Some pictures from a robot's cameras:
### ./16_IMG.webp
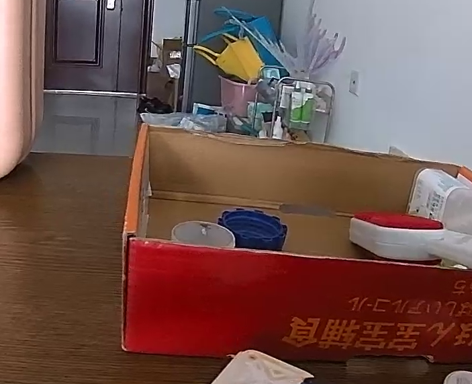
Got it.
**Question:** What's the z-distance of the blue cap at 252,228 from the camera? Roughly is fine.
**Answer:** Somewhere near 38 centimetres.

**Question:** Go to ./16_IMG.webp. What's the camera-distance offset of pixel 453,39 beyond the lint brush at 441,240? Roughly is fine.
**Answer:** Pixel 453,39 is 93 centimetres farther back.

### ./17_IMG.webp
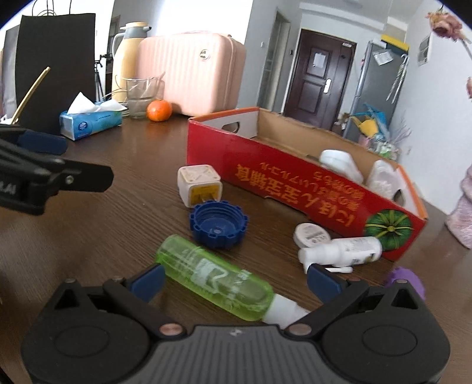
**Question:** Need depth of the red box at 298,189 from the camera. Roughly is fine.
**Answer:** About 24 centimetres from the camera.

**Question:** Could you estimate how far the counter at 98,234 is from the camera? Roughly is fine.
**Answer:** Depth: 18 centimetres.

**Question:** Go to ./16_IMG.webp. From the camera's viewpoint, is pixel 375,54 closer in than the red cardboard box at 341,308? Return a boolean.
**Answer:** False

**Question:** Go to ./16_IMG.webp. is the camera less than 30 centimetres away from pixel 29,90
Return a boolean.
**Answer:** False

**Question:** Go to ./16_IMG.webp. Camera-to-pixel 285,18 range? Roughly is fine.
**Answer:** Its depth is about 282 centimetres.

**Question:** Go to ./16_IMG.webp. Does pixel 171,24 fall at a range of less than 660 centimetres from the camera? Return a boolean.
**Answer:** True

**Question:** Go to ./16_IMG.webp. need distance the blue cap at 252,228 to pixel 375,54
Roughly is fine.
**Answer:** Best guess: 151 centimetres.

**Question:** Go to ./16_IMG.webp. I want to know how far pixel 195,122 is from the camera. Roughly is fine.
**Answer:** Around 274 centimetres.

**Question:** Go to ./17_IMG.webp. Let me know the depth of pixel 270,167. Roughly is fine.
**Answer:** 25 centimetres or so.

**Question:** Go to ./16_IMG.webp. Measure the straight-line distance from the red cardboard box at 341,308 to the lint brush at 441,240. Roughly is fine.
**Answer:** I get 9 centimetres.

